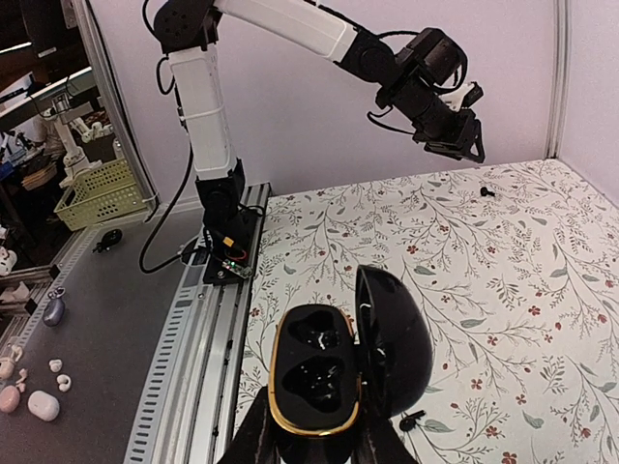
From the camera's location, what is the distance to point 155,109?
2.067ft

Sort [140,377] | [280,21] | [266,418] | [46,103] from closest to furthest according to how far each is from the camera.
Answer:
1. [266,418]
2. [280,21]
3. [140,377]
4. [46,103]

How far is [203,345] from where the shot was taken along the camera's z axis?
15.94 inches

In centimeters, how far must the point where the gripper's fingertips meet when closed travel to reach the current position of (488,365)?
31.0

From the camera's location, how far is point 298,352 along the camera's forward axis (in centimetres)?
8.4

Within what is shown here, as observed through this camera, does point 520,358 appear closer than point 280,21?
Yes

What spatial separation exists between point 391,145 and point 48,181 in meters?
3.017

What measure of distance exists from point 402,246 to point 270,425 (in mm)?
451

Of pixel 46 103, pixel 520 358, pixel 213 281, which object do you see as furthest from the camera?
pixel 46 103

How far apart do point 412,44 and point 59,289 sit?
0.790 metres

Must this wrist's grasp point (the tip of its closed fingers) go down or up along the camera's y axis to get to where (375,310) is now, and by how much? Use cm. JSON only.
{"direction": "up", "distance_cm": 3.0}

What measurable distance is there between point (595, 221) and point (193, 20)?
27.87 inches

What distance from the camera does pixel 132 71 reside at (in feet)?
1.879

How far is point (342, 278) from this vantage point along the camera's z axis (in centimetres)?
46.7

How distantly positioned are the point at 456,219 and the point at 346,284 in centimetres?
23.1

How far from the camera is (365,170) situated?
736 mm

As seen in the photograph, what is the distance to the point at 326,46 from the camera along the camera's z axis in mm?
362

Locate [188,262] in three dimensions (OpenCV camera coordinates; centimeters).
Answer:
(-21.8, 5.8, 56.0)

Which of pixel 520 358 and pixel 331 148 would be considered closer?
pixel 520 358

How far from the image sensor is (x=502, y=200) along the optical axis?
545 millimetres

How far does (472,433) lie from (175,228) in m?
0.641

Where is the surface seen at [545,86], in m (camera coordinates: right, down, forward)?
(0.560, -0.343, 0.597)

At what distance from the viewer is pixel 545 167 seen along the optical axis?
61.2 cm

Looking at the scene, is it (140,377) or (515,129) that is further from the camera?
(515,129)

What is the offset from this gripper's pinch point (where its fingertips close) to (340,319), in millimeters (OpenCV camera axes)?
(8, -25, 4)

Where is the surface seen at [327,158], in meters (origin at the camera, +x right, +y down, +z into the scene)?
(0.037, -0.159, 0.718)

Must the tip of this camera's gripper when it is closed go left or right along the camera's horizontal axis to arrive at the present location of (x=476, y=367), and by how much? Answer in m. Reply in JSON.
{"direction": "right", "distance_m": 0.183}
